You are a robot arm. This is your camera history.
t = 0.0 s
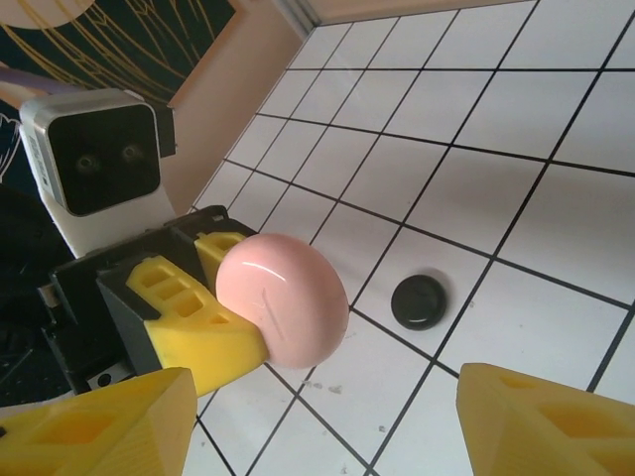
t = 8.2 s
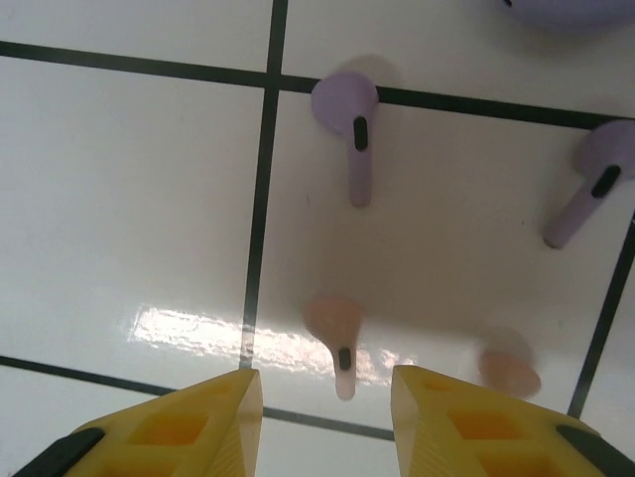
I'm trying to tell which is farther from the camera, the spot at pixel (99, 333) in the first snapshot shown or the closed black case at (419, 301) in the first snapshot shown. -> closed black case at (419, 301) in the first snapshot shown
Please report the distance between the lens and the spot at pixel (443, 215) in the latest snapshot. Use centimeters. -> 10.6
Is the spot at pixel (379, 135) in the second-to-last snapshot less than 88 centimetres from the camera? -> Yes
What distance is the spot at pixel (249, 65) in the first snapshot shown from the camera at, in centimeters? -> 73.3
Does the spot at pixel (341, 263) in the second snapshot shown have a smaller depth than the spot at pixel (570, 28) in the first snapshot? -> Yes
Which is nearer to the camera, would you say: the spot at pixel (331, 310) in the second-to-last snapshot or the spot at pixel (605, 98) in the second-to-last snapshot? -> spot at pixel (331, 310) in the second-to-last snapshot
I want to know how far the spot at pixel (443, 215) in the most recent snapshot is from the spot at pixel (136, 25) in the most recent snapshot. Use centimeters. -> 9.7
